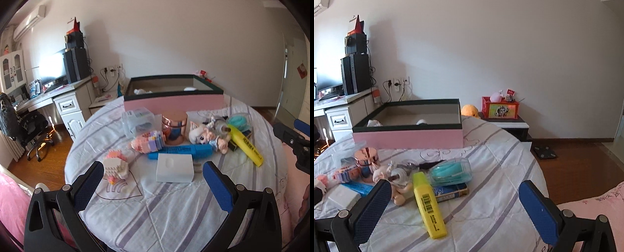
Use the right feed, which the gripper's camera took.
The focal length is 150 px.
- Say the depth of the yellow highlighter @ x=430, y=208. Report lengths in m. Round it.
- 0.17 metres
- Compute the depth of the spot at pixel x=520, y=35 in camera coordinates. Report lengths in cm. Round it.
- 133 centimetres
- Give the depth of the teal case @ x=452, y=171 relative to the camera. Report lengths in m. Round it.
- 0.22 metres
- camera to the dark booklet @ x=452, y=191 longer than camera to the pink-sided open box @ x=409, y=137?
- no
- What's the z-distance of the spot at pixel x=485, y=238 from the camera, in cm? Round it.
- 14 centimetres
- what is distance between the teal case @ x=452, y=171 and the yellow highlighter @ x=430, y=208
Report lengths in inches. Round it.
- 3 inches
